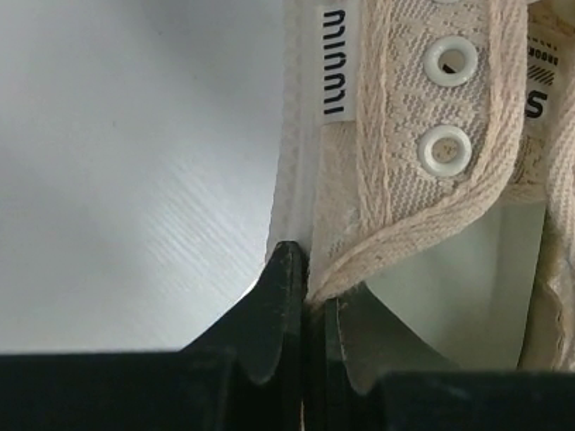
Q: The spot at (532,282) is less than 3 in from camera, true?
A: nope
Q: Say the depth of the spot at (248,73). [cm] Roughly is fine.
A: I'd estimate 35 cm.
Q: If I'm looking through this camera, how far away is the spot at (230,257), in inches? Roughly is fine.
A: 13 in.
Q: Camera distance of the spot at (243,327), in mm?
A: 89 mm or so.
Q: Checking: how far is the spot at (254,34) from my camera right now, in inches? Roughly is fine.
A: The depth is 14 in.
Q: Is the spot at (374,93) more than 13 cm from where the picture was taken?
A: nope
